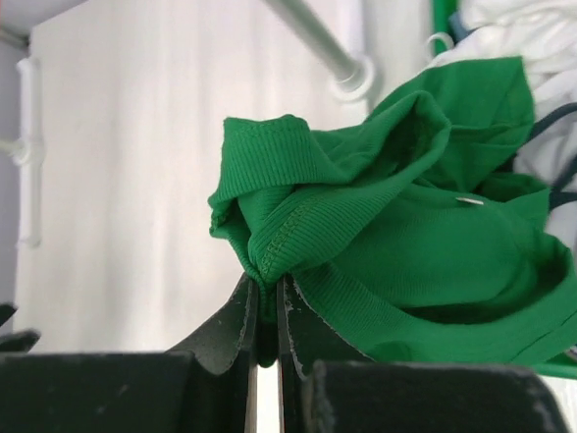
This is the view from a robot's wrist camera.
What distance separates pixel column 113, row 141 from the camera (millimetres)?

625mm

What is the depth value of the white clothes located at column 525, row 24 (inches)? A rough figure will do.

12in

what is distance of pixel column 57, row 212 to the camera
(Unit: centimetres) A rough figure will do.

67cm

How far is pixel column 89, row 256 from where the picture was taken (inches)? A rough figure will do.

25in

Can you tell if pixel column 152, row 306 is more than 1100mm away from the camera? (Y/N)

N

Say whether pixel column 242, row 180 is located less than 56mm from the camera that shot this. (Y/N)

N

